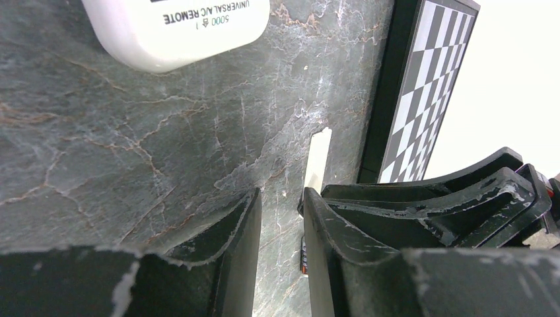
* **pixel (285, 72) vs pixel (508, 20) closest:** pixel (285, 72)
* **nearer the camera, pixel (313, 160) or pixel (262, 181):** pixel (262, 181)
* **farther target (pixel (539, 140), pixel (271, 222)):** pixel (539, 140)
